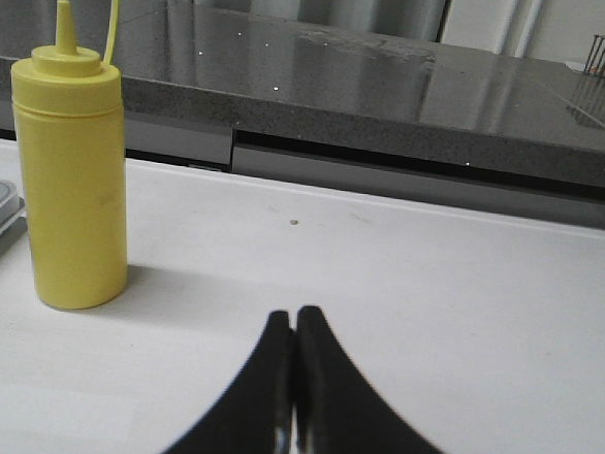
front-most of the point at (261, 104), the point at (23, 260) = The point at (23, 260).
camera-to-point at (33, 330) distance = 33.3 cm.
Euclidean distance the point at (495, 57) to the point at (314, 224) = 71.1 cm.
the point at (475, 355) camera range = 37.9 cm.
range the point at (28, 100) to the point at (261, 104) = 28.3 cm.
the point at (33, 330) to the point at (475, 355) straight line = 30.6 cm.
